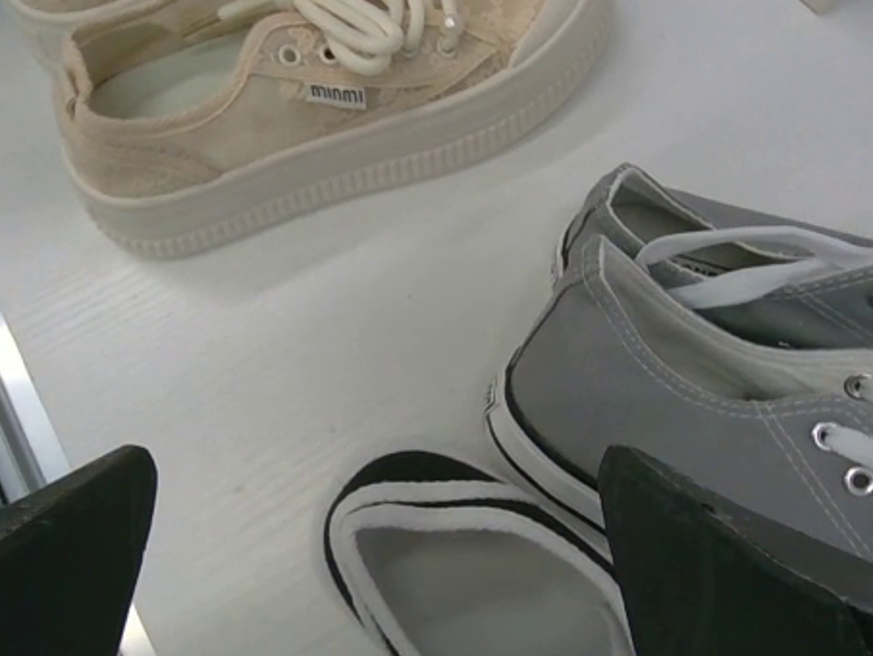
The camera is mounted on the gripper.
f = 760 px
The gripper's remaining advance to be level with the black-and-white sneaker located at (484, 593) is 0.04 metres.
Relative to the jaws, the side-to-side position of the black-and-white sneaker located at (484, 593) is 0.04 metres to the right.
